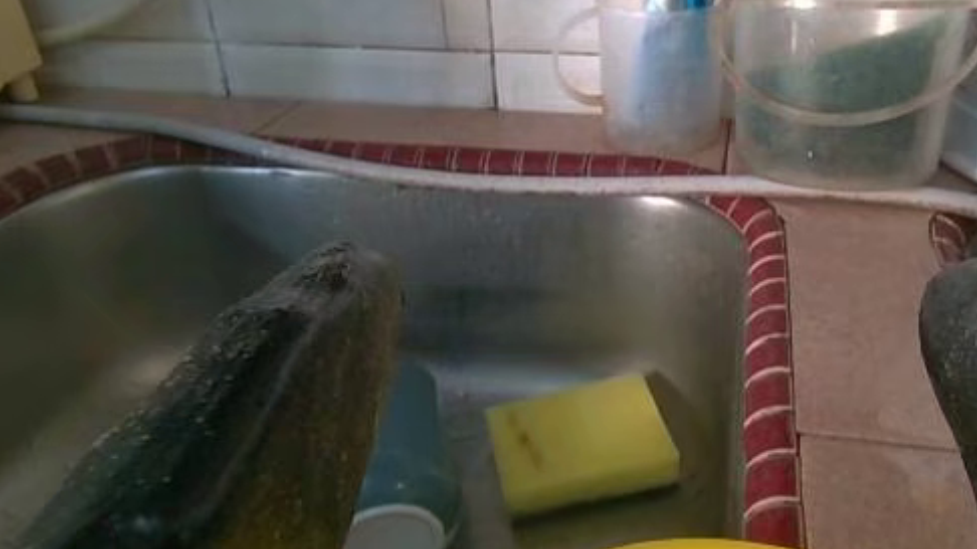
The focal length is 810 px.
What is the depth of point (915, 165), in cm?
37.2
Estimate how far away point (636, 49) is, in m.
0.42
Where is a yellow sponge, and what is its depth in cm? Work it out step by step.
Location: (594, 441)
Edges: (496, 465), (665, 426)
Size in the image = √((665 - 496)² + (465 - 426)²) = 173 px
True size ≈ 9.1 cm
Depth = focal length · true size / size in the image = 810 · 9.1 / 173 = 42.6 cm
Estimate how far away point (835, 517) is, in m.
0.23
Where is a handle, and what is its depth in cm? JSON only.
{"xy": [579, 97], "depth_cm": 49.3}
